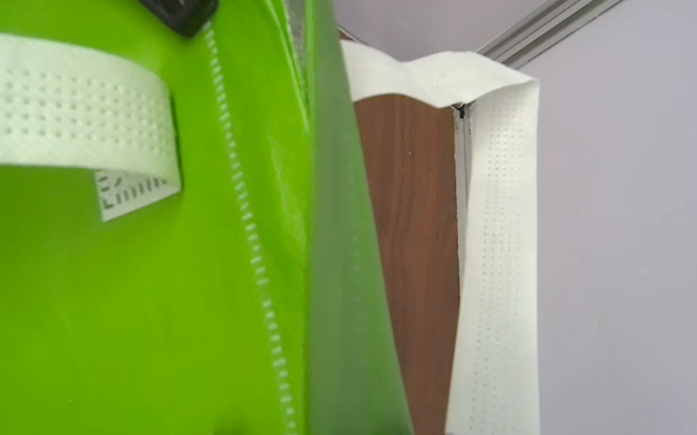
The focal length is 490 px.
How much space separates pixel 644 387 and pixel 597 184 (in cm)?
15.8

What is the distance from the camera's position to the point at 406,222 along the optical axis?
50.3 centimetres

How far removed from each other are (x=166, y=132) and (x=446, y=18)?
50.6 cm

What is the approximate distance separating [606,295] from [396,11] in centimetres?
33.2

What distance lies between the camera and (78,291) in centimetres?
11.2

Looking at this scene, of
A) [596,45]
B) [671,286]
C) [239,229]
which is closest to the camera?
[239,229]

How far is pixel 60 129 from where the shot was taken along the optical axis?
87 millimetres

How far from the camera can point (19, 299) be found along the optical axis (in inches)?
4.53

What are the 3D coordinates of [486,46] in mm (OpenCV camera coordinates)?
(160, -190, 587)

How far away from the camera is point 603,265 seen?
0.42m

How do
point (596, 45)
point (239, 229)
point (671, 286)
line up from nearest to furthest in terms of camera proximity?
point (239, 229) < point (671, 286) < point (596, 45)

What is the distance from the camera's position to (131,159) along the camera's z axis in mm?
94

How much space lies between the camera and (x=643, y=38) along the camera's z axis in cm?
46.7

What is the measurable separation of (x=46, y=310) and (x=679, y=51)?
50.2 centimetres

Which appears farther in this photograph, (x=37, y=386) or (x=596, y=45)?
(x=596, y=45)

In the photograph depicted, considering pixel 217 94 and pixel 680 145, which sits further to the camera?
pixel 680 145

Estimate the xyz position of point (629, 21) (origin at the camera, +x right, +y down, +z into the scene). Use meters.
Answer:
(0.265, -0.176, 0.485)

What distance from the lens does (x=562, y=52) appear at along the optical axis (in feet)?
1.75

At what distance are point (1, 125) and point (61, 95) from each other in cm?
1.1

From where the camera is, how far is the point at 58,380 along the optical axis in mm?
111

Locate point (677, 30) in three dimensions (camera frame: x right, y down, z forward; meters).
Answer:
(0.283, -0.153, 0.446)
